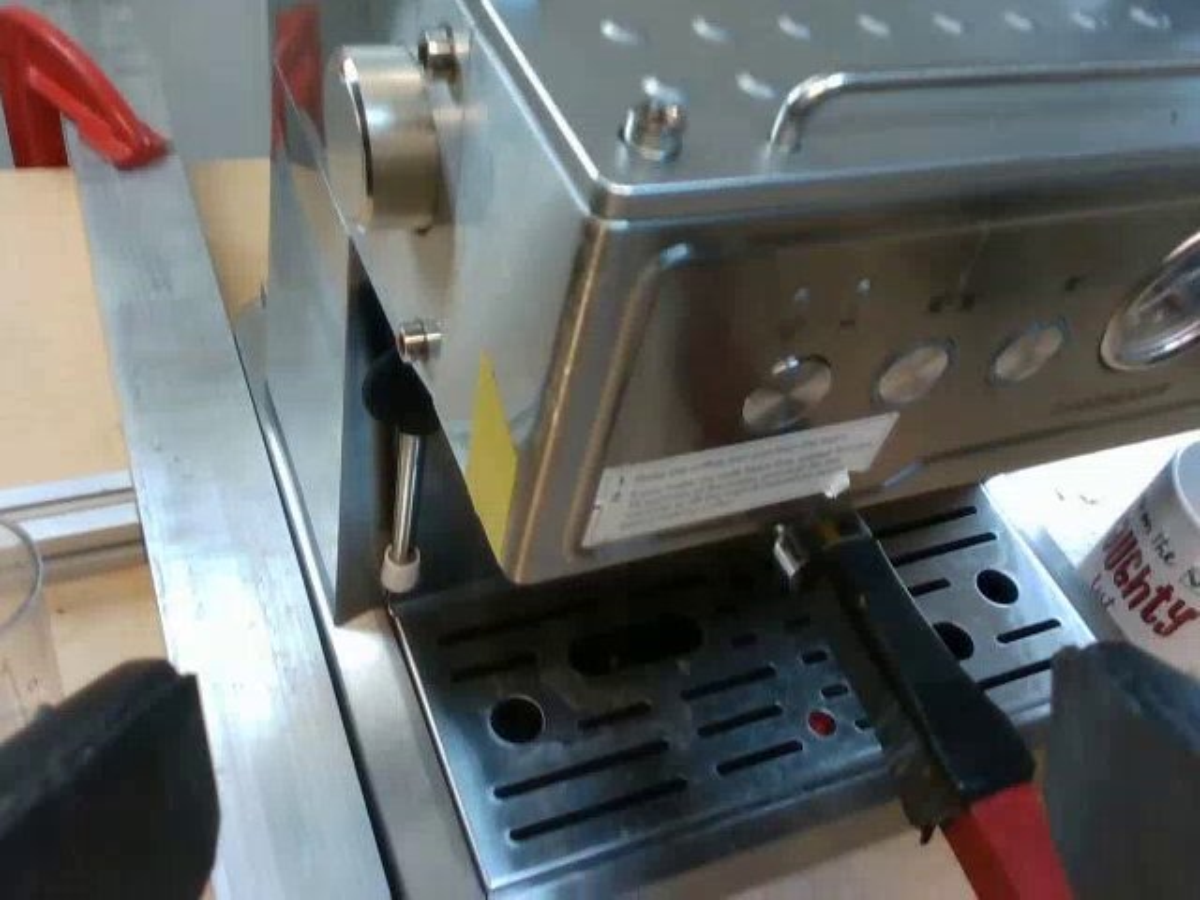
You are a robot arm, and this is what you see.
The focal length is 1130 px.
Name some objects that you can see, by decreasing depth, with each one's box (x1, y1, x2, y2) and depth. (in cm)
1. red clamp: [0, 6, 169, 169], 57.4 cm
2. white mug: [1080, 442, 1200, 675], 52.0 cm
3. clear glass cup: [0, 519, 62, 741], 34.8 cm
4. silver espresso machine: [264, 0, 1200, 894], 18.3 cm

